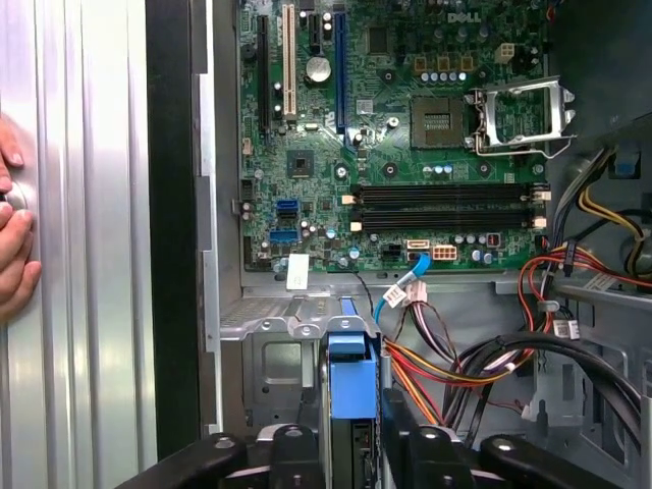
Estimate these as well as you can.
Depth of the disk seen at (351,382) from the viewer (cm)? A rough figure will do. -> Approx. 19 cm.
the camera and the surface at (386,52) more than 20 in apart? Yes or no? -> No.
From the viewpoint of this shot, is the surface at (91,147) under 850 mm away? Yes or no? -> Yes.
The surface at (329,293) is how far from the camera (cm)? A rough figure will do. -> Approx. 33 cm.
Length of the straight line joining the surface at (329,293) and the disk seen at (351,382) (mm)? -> Approx. 149 mm.
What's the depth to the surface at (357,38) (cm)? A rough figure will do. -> Approx. 32 cm.
